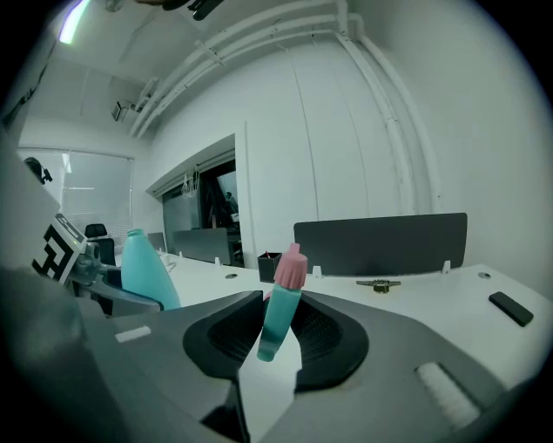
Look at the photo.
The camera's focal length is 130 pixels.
Looking at this photo, what's the depth of the spot at [352, 171]? Report lengths in mm. Answer: Maybe 664 millimeters.
Which one is more distant from the lens: the spot at [293, 270] or the spot at [354, 165]? Answer: Probably the spot at [354, 165].
What depth does the camera see the spot at [346, 217] at? Report lengths in mm. Answer: The camera is 700 millimeters from the spot at [346, 217].
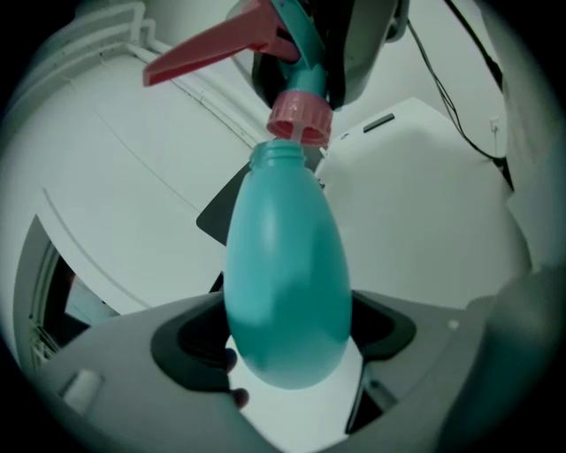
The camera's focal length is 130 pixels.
Looking at this photo, what's the depth of the spot at [227, 297]? Report lengths in mm. Answer: Maybe 73 millimeters.
Which one is more distant from the lens: the spot at [323, 153] or the teal spray bottle at [285, 265]? Answer: Probably the spot at [323, 153].
What depth does the camera see the spot at [317, 169] at? Report lengths in mm. Answer: The camera is 623 millimeters from the spot at [317, 169].
